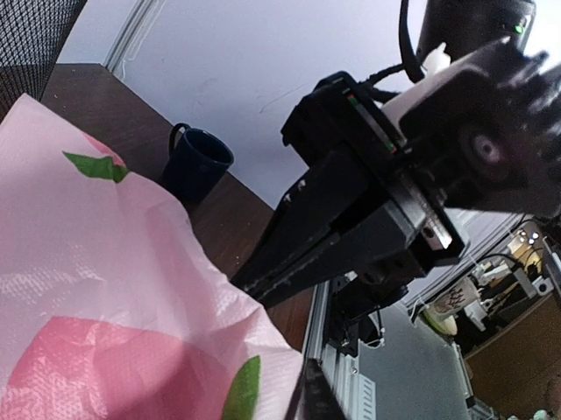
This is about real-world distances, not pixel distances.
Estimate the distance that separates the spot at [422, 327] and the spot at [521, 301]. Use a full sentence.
distance from the spot at [422, 327] to the spot at [521, 301] is roughly 288.5 cm
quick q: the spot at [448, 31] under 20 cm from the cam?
Yes
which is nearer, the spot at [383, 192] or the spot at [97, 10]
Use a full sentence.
Between the spot at [383, 192] and the spot at [97, 10], the one that comes first in depth is the spot at [383, 192].
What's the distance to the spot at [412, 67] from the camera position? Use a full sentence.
The estimated depth of the spot at [412, 67] from the camera is 13.9 cm.
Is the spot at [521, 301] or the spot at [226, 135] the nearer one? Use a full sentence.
For the spot at [521, 301] versus the spot at [226, 135], closer to the camera is the spot at [226, 135].
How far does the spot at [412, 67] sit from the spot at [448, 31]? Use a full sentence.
The spot at [448, 31] and the spot at [412, 67] are 3.3 cm apart.
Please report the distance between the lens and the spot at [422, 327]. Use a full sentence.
The estimated depth of the spot at [422, 327] from the camera is 69.1 cm.
